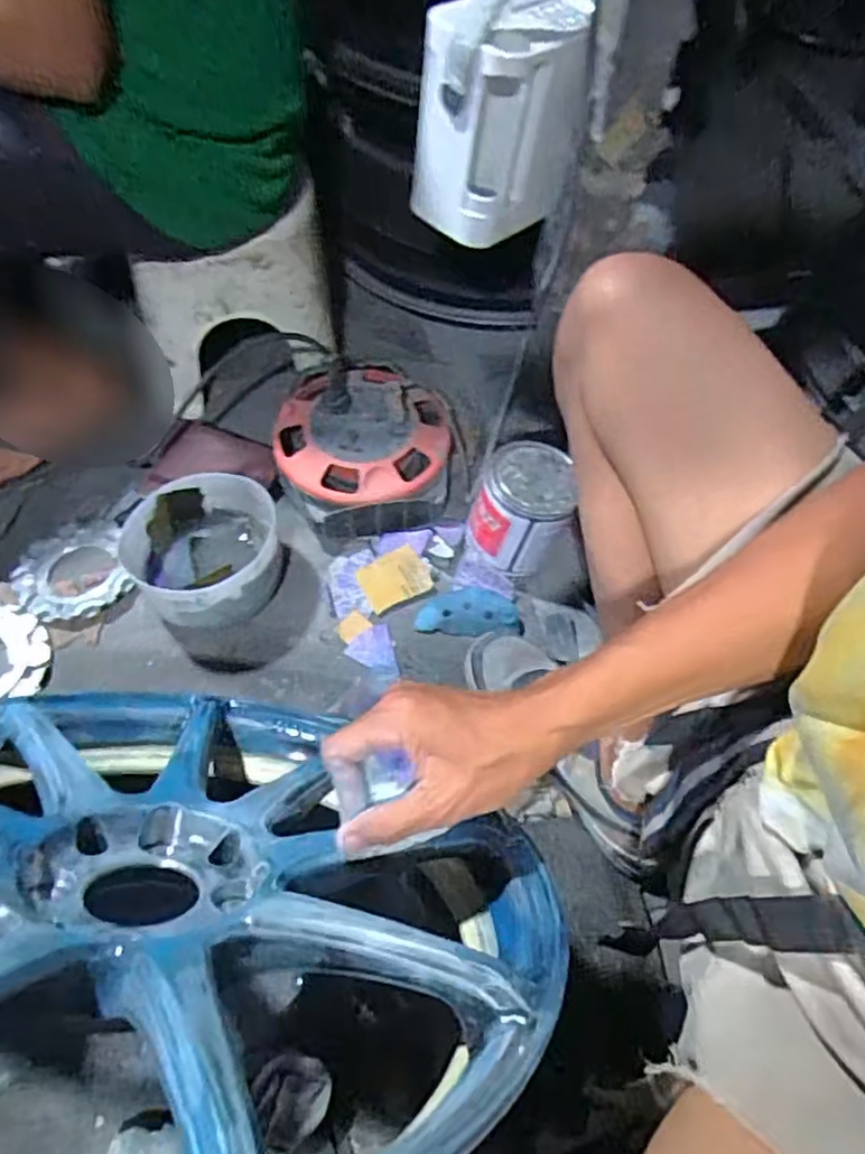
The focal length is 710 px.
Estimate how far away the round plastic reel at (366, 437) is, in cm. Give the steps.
Edges: (272, 437), (453, 437)
Physical size ≈ 21.2 cm
Size in pixels = 453 − 272 = 181 px
Depth = focal length × physical size ÷ size in pixels = 710 × 21.2 ÷ 181 = 83.2 cm
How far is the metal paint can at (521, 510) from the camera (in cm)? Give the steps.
Edges: (518, 440), (518, 580)
Physical size ≈ 15.7 cm
Size in pixels = 580 − 440 = 140 px
Depth = focal length × physical size ÷ size in pixels = 710 × 15.7 ÷ 140 = 79.6 cm
